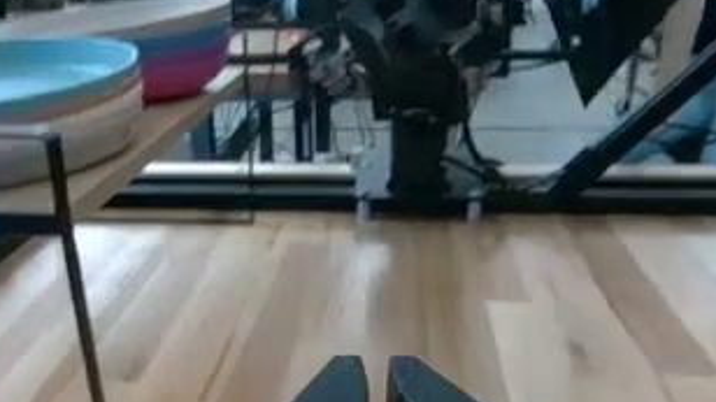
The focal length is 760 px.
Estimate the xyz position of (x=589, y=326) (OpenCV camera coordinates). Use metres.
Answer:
(0.160, 0.088, 0.528)

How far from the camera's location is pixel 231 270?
62.1cm

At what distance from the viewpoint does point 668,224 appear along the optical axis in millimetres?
732

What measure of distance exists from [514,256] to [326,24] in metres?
0.25

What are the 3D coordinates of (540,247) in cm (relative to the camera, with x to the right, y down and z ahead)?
(16.0, 4.2, 67.3)

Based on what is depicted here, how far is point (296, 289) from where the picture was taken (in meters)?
0.59

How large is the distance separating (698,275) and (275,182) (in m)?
0.42

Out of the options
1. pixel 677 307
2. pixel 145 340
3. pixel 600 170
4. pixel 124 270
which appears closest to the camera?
pixel 145 340

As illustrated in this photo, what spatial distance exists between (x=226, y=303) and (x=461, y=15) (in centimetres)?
28.2

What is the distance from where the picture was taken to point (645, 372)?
1.529 ft

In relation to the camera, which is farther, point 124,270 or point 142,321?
point 124,270

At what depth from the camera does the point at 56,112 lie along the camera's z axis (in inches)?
13.11

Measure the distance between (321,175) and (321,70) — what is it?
0.23m

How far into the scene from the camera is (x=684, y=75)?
0.72m

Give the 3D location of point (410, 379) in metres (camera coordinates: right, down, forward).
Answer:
(0.006, 0.023, 0.094)

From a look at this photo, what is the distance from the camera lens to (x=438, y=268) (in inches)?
24.66

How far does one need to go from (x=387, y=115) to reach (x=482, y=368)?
1.072 ft

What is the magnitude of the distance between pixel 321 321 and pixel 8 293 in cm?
25.4

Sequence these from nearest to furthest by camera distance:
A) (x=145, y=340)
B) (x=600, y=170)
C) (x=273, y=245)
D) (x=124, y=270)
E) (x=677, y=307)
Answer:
(x=145, y=340) → (x=677, y=307) → (x=124, y=270) → (x=273, y=245) → (x=600, y=170)

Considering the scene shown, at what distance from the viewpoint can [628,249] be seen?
666 millimetres

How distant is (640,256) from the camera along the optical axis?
0.65 metres

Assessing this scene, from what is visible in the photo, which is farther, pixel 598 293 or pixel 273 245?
pixel 273 245
